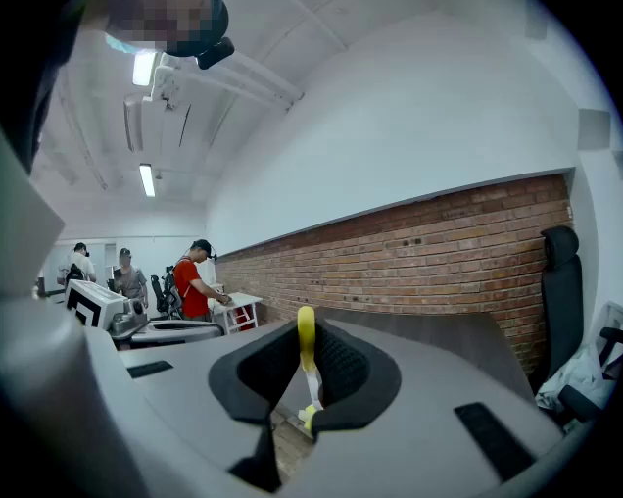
### Work out which of the point at (311, 174) and the point at (332, 378) is closer to the camera.
point at (332, 378)

### Need to know the nearer one: the point at (351, 378) or the yellow handle at (307, 342).
point at (351, 378)

### Tell me the distance from the viewpoint to the point at (345, 318). I need it in centimetres.
93

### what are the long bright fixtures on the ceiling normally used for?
they're used to light up the room.

### Quick one: depth of the point at (187, 277) in centimetres?
109

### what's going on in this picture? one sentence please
a fisheye view from a gripper shows its dark jaws around a yellow-tipped object, with a few people in caps, a brick wall and white upper walls in the room behind.

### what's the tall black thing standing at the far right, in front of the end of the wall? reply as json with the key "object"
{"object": "office chair"}

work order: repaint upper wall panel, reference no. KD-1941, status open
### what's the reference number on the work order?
the reference number is KD-1941.

